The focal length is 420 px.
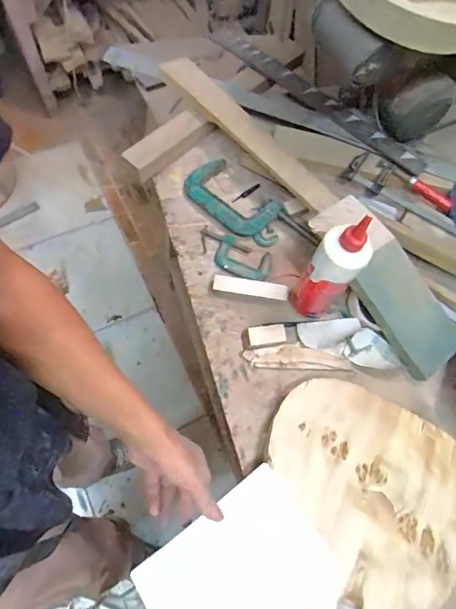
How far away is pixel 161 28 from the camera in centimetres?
157.9

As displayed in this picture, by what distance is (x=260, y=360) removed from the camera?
0.641 meters

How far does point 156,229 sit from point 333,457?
110.1cm

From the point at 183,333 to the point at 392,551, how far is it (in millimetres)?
940

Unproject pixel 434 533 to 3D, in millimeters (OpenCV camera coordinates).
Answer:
(260, 288, 530)

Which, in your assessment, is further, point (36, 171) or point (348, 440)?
point (36, 171)

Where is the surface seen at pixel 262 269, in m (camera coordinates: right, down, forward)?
(0.058, -0.058, 0.701)

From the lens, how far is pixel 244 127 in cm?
72.9

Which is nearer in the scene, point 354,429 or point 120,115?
point 354,429

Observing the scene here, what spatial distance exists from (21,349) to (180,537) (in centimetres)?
31.4

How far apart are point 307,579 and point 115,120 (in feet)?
5.280

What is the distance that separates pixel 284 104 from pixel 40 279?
643mm

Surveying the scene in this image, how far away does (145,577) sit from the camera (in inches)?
19.65

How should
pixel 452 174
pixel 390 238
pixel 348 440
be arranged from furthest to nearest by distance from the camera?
pixel 452 174, pixel 390 238, pixel 348 440

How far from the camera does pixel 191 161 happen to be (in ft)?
2.632

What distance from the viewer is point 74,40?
1332mm

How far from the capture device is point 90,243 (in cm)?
149.6

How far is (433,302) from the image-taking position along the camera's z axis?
2.238ft

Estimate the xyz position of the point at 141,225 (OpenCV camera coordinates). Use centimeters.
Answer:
(-30.7, -28.3, 149.8)

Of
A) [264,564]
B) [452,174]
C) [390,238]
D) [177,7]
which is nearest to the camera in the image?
[264,564]

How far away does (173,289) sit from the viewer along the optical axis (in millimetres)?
1407

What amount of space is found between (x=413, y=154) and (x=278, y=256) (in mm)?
332
